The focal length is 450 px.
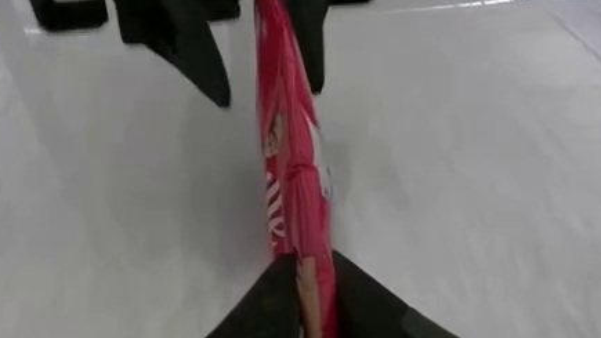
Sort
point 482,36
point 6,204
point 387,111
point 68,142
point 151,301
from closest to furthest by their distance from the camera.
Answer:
point 151,301
point 6,204
point 68,142
point 387,111
point 482,36

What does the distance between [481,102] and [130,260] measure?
0.22 meters

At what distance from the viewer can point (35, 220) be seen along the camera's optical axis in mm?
202

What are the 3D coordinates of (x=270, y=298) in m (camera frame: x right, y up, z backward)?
(-0.005, -0.023, -0.077)

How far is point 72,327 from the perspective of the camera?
16.7 cm

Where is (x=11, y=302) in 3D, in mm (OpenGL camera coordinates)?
(-120, -56, -172)

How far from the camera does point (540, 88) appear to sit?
11.86 inches

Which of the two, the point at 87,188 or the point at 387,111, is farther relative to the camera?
the point at 387,111

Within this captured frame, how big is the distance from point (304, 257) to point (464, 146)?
0.624 ft

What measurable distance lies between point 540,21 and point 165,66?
284 mm

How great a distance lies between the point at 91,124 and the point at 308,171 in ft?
0.64

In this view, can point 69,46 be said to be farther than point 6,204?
Yes

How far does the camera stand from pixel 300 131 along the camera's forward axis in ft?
0.36

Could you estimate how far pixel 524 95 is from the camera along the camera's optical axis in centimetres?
29.4

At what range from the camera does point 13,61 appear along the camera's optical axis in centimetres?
29.2

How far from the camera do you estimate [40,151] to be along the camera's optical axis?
234 millimetres

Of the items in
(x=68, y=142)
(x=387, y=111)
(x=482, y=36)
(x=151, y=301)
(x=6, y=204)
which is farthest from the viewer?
(x=482, y=36)

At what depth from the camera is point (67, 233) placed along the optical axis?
19.8cm

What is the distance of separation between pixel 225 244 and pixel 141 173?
65 mm

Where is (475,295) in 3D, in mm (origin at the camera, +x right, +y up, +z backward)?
(73, -54, -192)

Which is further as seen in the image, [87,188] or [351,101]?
[351,101]

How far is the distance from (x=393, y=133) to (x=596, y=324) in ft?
0.43

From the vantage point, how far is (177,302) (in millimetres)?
179
